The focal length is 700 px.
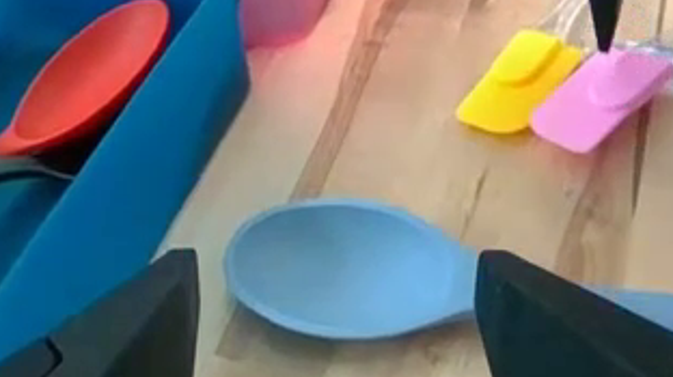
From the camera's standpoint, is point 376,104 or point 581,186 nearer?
point 581,186

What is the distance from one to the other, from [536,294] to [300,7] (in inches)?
10.98

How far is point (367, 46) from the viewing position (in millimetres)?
348

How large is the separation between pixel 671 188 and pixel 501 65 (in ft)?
0.281

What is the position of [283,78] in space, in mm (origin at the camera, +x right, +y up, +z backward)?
(-27, 55, -346)

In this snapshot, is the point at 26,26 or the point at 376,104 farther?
the point at 26,26

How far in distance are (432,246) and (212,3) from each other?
0.137 metres

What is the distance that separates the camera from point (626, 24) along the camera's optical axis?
1.057 feet

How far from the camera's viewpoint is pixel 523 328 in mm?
94

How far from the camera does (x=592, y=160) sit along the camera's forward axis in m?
0.281

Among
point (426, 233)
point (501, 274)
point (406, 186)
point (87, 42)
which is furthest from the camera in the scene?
point (87, 42)

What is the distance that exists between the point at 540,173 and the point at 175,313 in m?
0.219

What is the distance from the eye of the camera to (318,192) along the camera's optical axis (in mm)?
297

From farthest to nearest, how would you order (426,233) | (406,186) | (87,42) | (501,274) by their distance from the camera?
(87,42) > (406,186) > (426,233) > (501,274)

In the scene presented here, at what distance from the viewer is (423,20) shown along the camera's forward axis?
1.152 feet

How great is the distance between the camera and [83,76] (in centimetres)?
33.0

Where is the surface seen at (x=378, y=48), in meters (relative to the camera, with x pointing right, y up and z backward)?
(0.020, 0.069, -0.346)

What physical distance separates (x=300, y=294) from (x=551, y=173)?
11.0 cm

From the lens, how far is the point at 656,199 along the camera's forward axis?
0.266 meters

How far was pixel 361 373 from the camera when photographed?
0.804ft

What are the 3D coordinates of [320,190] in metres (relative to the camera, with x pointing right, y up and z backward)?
(-0.008, -0.001, -0.298)

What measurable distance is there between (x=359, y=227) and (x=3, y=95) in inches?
9.36

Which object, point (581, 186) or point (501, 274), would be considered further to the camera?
point (581, 186)
